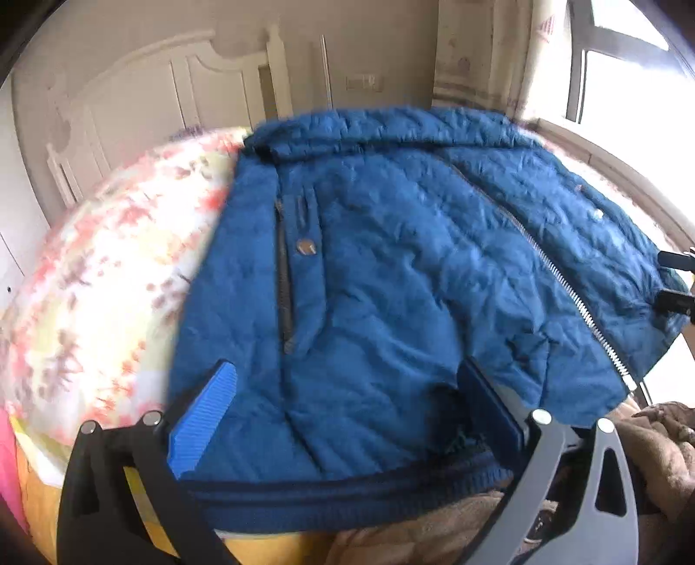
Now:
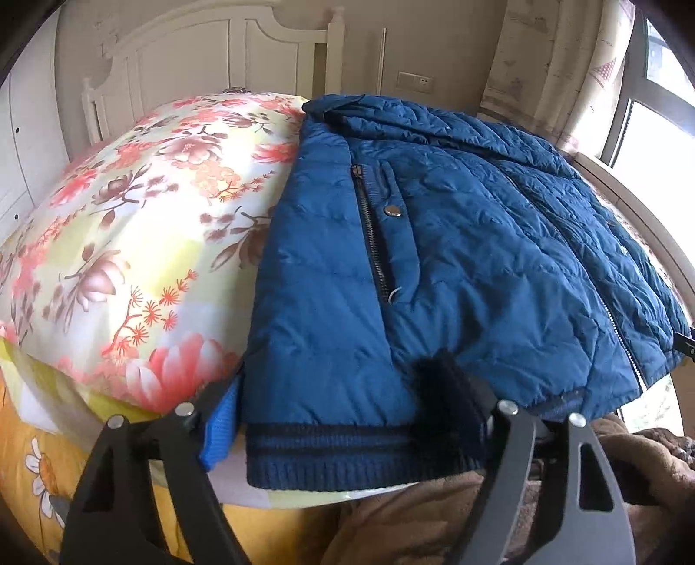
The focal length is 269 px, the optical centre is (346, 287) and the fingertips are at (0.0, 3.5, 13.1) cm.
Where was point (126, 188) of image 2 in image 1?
[82, 270]
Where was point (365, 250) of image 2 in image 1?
[275, 300]
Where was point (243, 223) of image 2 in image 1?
[181, 287]
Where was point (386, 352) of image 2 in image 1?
[278, 410]
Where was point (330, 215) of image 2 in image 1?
[241, 270]
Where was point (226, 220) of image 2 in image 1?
[167, 286]
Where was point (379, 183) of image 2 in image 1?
[299, 215]
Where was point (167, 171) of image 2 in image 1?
[112, 247]
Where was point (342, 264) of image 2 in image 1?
[244, 325]
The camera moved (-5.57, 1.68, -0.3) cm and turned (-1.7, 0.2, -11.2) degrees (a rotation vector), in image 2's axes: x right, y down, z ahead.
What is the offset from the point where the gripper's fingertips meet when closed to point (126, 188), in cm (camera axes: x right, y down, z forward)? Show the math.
In image 1: (82, 270)
Lens distortion: too large to triangulate
Depth by eye ≈ 17.1 cm
Right of the camera ≈ -20.1 cm
Down from the camera ≈ -9.0 cm
Offset = (right, down, depth) - fingertips = (-20.1, -9.0, 17.1) - (0.0, 3.5, 13.1) = (-20.1, -12.5, 4.0) cm
Between the fingers? no
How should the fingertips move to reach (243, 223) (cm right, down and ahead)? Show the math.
In image 1: (181, 287)
Lens distortion: too large to triangulate
Depth by eye ≈ 19.9 cm
Right of the camera ≈ -8.3 cm
Down from the camera ≈ -5.1 cm
Offset = (right, down, depth) - fingertips = (-8.3, -5.1, 19.9) - (0.0, 3.5, 13.1) = (-8.3, -8.6, 6.8) cm
Between the fingers? no
